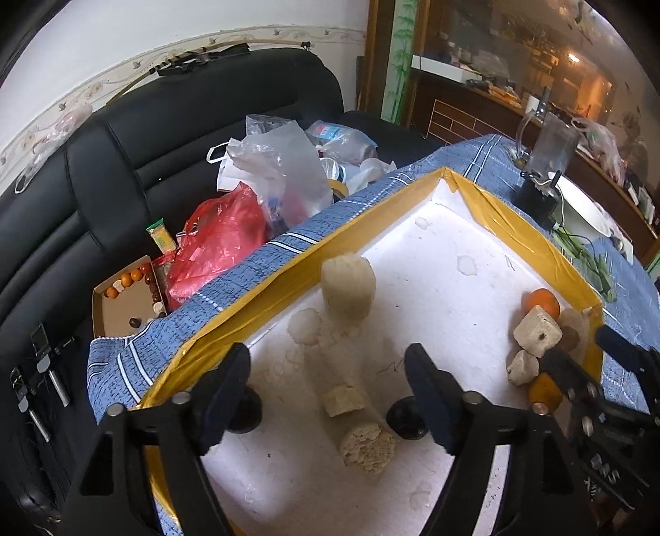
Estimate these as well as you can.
### Is the pale cylinder block at 349,288 more distant from the camera than 3 inches? (yes/no)
yes

### is the camera less than 5 inches away from the white foam tray at 487,230
(yes/no)
no

### Please tell me the depth of the point at 132,315 as seen from the camera. Round it.
Its depth is about 19 inches.

### How far is it from the white foam tray at 487,230 over to the pale cylinder block at 349,288? Round it.
Straight line: 7 inches.

